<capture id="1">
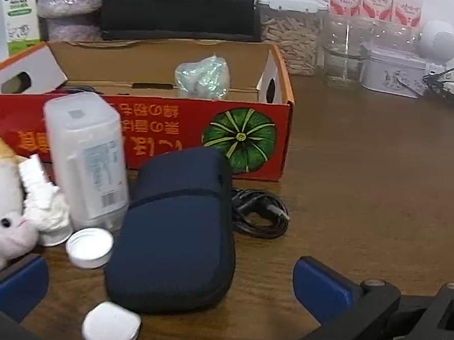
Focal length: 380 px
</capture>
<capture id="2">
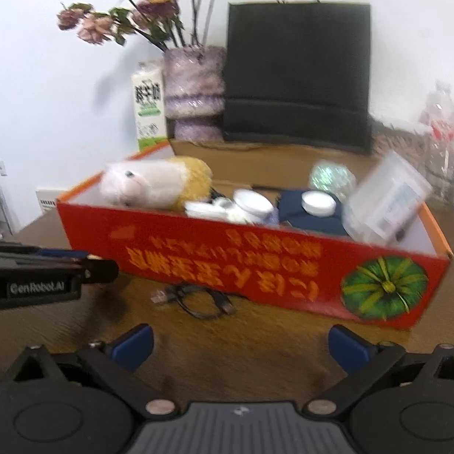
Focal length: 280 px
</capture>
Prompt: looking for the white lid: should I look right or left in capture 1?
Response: left

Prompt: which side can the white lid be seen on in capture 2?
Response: right

